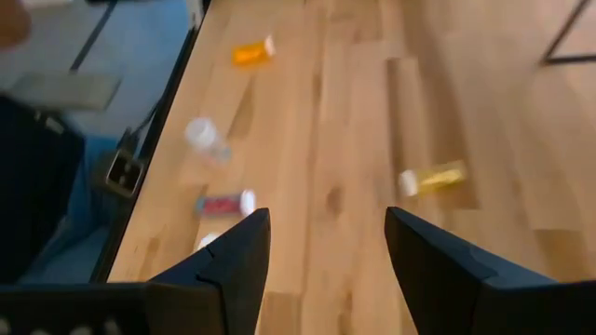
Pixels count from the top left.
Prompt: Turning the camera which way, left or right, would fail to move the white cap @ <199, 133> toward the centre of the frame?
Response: right

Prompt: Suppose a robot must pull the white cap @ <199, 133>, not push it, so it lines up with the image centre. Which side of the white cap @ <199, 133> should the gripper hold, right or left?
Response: right

